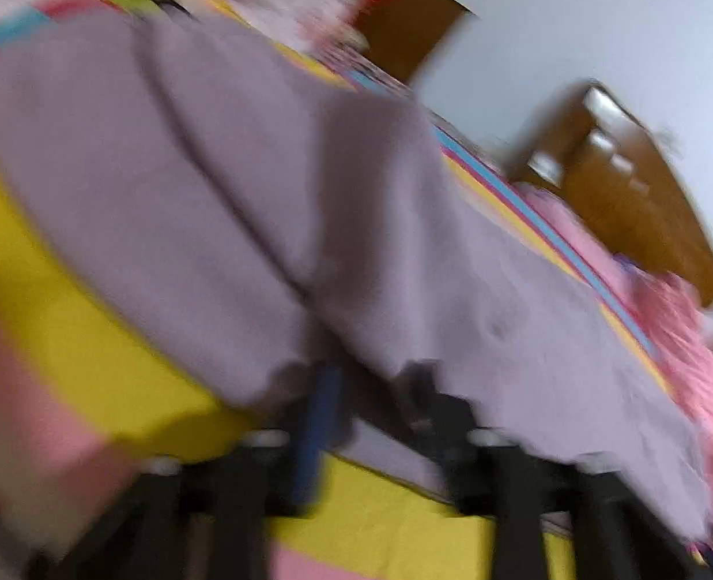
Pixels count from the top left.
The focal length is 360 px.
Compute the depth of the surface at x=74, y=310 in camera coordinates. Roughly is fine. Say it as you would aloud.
eleven centimetres
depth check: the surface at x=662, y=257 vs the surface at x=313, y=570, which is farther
the surface at x=662, y=257
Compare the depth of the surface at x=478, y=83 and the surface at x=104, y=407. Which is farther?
the surface at x=478, y=83
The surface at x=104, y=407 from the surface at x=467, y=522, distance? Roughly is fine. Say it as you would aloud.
seventeen centimetres
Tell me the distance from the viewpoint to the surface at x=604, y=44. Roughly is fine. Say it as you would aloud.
ninety-eight centimetres
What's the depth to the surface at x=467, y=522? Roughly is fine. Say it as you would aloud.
fourteen centimetres
